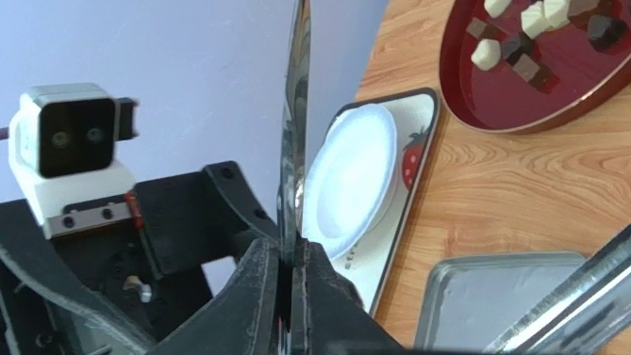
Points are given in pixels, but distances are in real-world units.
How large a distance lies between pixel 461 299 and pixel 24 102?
0.423 m

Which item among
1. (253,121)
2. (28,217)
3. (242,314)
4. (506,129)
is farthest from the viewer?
(253,121)

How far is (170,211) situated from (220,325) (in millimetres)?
229

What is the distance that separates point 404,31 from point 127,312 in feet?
2.283

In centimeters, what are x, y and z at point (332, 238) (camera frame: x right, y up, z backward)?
(2.0, -7.6, -75.9)

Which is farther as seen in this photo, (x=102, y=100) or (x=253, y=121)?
(x=253, y=121)

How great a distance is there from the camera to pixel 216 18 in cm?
89.2

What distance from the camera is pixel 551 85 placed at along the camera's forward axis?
22.48 inches

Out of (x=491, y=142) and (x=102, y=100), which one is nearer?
(x=102, y=100)

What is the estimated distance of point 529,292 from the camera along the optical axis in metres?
0.505

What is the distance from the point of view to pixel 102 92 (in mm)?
305

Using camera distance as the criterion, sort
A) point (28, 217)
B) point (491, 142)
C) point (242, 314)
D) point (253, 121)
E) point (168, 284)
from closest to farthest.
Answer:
1. point (242, 314)
2. point (28, 217)
3. point (168, 284)
4. point (491, 142)
5. point (253, 121)

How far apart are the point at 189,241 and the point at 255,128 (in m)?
0.623

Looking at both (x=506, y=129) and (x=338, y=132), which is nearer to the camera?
(x=506, y=129)

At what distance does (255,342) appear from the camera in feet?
0.272

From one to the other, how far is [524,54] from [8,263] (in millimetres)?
506

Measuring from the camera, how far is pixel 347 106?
2.986 ft

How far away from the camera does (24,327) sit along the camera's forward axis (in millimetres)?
242

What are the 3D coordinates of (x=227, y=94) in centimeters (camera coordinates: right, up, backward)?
(-13.1, 12.3, -90.2)

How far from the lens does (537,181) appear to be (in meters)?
0.547

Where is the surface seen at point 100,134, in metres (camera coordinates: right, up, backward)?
(-0.110, 0.022, -0.304)

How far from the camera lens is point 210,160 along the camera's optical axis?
2.925 feet

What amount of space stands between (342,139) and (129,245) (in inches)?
21.59
